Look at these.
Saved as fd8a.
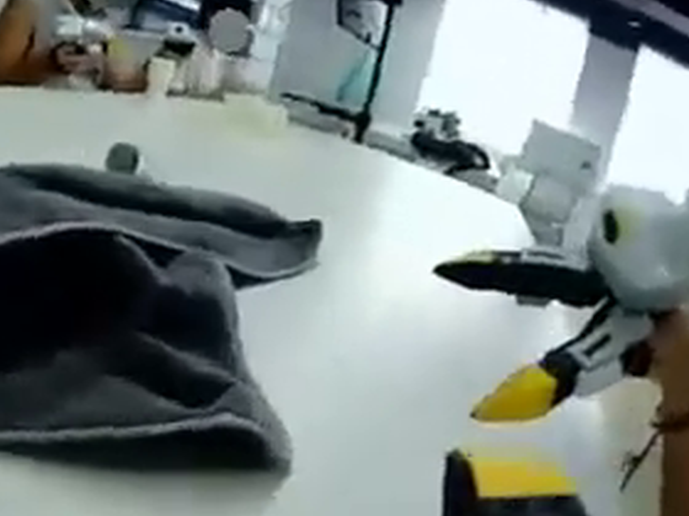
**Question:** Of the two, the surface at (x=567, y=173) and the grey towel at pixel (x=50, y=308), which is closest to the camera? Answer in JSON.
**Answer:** {"value": "grey towel at pixel (x=50, y=308)"}

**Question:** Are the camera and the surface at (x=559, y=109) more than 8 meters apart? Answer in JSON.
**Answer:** {"value": false}

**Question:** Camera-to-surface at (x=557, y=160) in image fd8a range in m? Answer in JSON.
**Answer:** {"value_m": 5.49}

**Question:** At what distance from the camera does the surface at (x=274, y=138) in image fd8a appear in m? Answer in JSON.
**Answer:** {"value_m": 1.41}

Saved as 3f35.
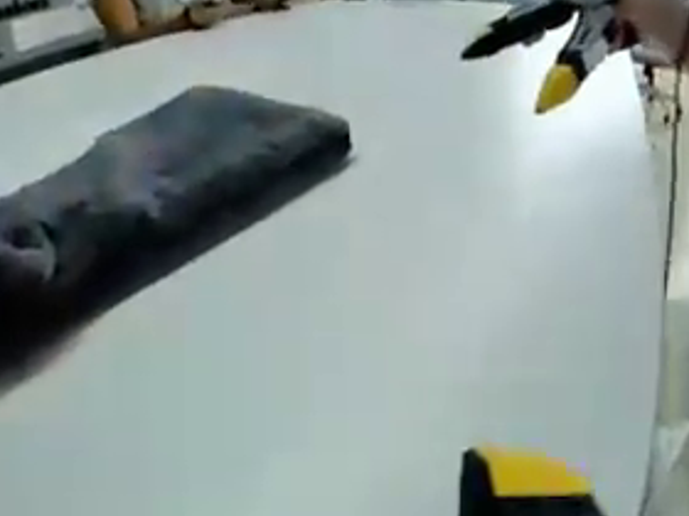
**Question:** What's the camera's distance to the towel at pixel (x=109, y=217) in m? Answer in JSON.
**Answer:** {"value_m": 0.28}

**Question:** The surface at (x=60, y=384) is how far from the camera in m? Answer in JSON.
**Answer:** {"value_m": 0.21}

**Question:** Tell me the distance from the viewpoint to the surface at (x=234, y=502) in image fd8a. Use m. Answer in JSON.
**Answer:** {"value_m": 0.21}

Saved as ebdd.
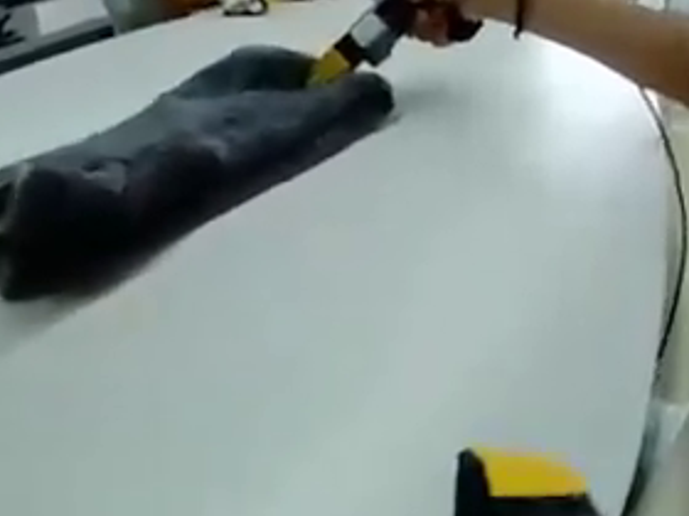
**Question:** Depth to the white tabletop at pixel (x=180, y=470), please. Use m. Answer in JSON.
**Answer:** {"value_m": 0.18}

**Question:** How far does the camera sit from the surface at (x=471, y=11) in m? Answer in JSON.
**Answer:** {"value_m": 0.46}

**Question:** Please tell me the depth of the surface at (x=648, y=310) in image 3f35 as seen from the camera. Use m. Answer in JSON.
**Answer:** {"value_m": 0.26}

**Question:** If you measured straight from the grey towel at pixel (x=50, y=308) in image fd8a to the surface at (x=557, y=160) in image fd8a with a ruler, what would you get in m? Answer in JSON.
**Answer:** {"value_m": 5.97}

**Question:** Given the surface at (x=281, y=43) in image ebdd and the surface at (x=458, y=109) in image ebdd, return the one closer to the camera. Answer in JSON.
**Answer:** {"value": "surface at (x=458, y=109) in image ebdd"}

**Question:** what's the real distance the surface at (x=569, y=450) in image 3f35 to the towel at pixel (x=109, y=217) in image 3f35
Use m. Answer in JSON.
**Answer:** {"value_m": 0.27}

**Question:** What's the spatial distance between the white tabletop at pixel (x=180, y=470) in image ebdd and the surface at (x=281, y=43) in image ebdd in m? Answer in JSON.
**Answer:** {"value_m": 0.78}

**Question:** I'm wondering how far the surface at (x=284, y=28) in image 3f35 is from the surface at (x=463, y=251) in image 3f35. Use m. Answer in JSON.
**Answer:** {"value_m": 1.06}

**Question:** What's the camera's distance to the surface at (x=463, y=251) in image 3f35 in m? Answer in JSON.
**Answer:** {"value_m": 0.32}

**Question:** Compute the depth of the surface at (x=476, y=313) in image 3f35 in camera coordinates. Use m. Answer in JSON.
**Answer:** {"value_m": 0.27}

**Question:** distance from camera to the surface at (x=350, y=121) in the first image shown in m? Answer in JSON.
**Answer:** {"value_m": 2.21}

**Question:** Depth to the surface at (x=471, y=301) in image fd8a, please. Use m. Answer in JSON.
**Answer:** {"value_m": 0.61}

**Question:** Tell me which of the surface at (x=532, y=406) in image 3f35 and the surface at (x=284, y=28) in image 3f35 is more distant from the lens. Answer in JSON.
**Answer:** {"value": "surface at (x=284, y=28) in image 3f35"}

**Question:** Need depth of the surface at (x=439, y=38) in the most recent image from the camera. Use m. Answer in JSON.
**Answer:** {"value_m": 0.48}

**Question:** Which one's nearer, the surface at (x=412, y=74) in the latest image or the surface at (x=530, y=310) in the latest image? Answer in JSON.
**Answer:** {"value": "surface at (x=530, y=310) in the latest image"}

